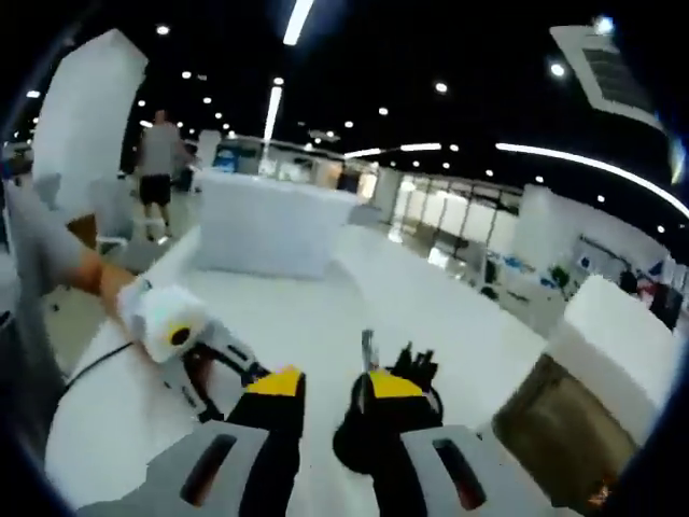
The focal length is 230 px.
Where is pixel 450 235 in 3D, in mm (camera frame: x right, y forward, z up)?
(2716, 5016, 767)

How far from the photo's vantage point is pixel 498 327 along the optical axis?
0.572 m

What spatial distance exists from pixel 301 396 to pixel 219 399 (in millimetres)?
207

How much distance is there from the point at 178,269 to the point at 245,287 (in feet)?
0.625

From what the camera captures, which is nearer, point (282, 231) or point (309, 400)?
point (309, 400)

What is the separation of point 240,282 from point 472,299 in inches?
31.09

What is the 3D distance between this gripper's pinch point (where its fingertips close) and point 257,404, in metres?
0.071

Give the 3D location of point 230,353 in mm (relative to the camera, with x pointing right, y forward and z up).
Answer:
(-110, 205, -89)

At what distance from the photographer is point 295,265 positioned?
57.2 centimetres

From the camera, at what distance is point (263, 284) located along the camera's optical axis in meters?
0.519

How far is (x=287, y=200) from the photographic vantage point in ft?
1.563

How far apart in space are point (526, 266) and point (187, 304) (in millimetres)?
3292

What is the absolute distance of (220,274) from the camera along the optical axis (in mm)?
512

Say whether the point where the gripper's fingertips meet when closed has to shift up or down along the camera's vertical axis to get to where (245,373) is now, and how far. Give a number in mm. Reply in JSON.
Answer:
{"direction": "down", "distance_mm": 53}

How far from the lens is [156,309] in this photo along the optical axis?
0.147 m

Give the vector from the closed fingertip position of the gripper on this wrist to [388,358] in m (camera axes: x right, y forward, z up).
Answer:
(0.077, 0.245, -0.105)

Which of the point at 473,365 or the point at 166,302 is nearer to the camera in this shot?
the point at 166,302

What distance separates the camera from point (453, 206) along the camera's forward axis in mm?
4987

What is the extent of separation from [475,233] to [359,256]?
4764 mm

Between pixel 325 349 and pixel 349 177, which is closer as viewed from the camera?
pixel 325 349

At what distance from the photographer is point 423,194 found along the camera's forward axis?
567.5cm

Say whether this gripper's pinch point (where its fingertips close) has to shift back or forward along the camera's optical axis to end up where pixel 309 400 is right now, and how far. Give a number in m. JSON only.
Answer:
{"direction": "forward", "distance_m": 0.127}

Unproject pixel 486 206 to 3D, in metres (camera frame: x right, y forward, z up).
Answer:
(3.361, 4.273, 1.383)

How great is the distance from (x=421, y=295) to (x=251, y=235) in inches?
20.81

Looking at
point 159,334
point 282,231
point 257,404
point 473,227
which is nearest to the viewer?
point 257,404

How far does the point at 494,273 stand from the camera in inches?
70.03

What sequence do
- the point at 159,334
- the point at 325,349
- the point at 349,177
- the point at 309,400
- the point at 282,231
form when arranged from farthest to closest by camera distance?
the point at 349,177
the point at 282,231
the point at 325,349
the point at 309,400
the point at 159,334
